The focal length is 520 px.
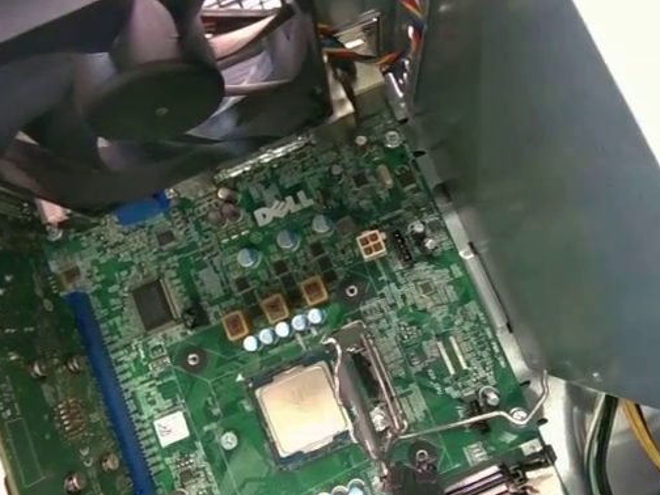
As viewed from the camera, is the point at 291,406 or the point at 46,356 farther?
the point at 291,406

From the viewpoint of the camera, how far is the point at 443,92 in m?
0.187

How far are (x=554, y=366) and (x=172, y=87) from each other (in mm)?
159

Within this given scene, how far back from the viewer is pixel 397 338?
221 mm

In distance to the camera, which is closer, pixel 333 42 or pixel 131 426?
pixel 333 42

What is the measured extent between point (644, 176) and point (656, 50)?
0.022 meters

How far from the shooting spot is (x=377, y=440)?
0.703 ft

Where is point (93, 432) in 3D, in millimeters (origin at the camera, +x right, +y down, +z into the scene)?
(-89, 70, 197)

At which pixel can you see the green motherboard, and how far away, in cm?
[195, 369], 22.5 cm

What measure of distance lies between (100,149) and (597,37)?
0.446 feet

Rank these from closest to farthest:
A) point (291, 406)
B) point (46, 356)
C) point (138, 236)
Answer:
point (46, 356), point (291, 406), point (138, 236)

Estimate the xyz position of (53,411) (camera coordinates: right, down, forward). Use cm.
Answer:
(-9.6, 5.7, 18.1)

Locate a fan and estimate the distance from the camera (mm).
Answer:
[131, 55], 121 mm

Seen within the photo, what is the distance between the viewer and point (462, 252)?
23.1 centimetres

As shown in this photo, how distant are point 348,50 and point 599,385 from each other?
0.145 meters

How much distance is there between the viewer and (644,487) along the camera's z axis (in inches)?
8.43

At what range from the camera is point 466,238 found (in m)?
0.233

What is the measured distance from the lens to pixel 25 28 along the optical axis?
0.305 ft

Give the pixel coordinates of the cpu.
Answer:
(299, 406)

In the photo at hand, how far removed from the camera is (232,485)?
0.217 metres
